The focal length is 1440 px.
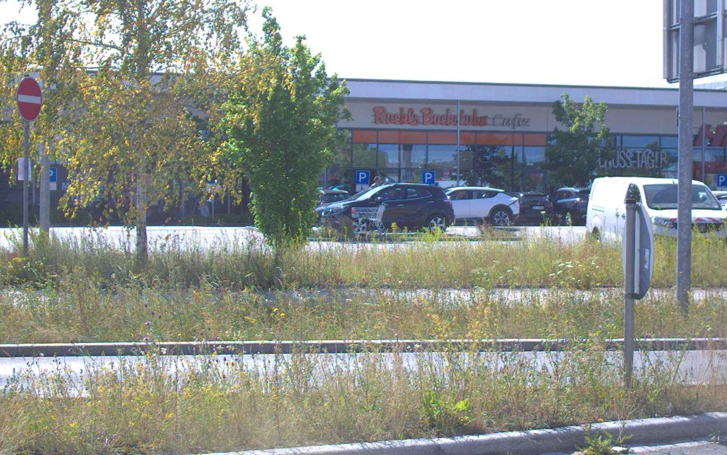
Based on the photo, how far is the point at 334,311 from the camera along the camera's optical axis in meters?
14.9

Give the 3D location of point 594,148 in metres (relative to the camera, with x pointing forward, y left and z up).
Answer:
(64.98, -10.42, 3.52)

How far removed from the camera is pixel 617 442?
313 inches

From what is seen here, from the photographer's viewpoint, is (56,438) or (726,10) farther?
(726,10)

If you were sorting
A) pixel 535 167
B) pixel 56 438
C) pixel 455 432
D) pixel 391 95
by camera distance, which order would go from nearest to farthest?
pixel 56 438 < pixel 455 432 < pixel 391 95 < pixel 535 167

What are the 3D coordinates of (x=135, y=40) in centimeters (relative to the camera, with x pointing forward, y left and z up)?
(2038, 323, 262)

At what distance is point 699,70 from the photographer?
1550 cm

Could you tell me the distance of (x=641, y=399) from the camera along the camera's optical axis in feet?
27.6

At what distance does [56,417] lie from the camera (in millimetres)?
7306

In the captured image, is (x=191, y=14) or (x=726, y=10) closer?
(x=726, y=10)

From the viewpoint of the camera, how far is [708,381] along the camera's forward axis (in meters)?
9.01

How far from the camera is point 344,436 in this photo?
7.59 metres

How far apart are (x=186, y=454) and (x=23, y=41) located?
14.3 meters

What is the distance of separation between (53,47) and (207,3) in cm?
231

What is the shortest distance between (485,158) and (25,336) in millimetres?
64728

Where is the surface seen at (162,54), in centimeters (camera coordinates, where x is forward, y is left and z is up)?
(2003, 280, 238)

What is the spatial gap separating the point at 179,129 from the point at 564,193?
134 ft

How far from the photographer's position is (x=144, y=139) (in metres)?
20.4

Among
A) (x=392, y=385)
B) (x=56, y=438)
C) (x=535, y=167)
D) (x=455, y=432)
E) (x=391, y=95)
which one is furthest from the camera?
(x=535, y=167)

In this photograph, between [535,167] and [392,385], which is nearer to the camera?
[392,385]

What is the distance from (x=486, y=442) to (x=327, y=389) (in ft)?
2.96

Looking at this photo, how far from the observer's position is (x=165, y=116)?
21048mm

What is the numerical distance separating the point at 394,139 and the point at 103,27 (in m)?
47.8
